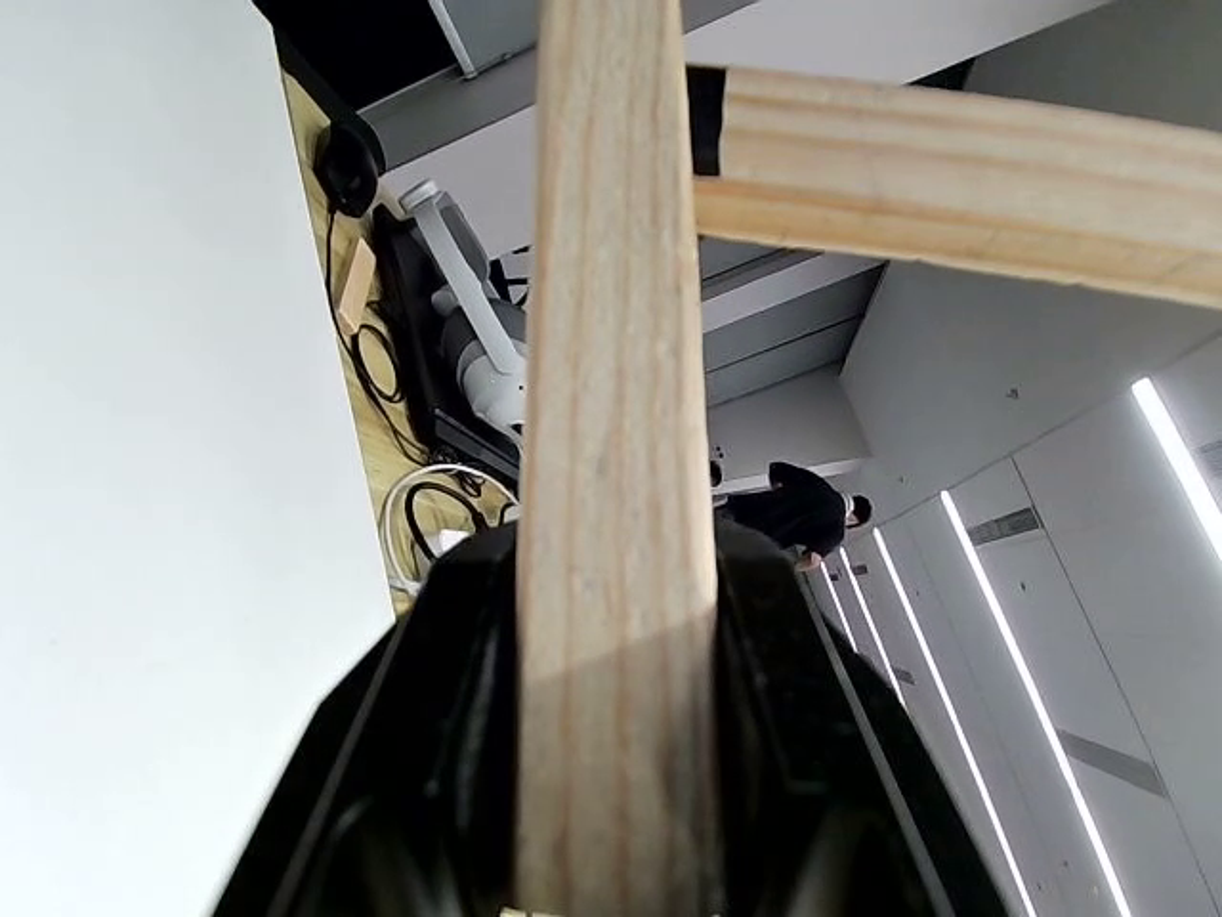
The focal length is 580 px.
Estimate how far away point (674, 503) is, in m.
0.069
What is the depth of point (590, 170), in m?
0.086
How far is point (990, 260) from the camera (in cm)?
10.4
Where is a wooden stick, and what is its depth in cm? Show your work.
Pixel: (617, 583)
Opposite edges: (526, 457), (706, 459)
Size in pixels = sqrt((706 - 526)^2 + (459 - 457)^2) = 180 px
Real size: about 2.2 cm
Depth = focal length * real size / size in pixels = 580 * 2.2 / 180 = 7.1 cm
